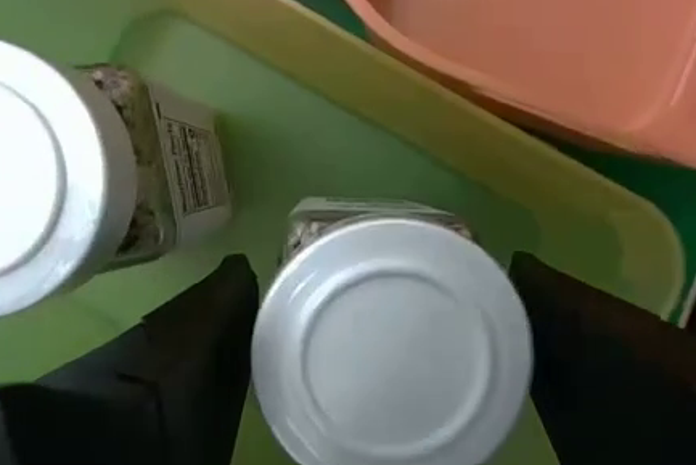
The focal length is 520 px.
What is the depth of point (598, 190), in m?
0.143
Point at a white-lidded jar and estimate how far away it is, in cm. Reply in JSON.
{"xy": [391, 353], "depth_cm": 7.8}
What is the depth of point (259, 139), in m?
0.190
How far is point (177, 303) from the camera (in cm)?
8.1
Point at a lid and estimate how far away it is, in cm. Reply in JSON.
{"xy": [270, 301], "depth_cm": 8.0}
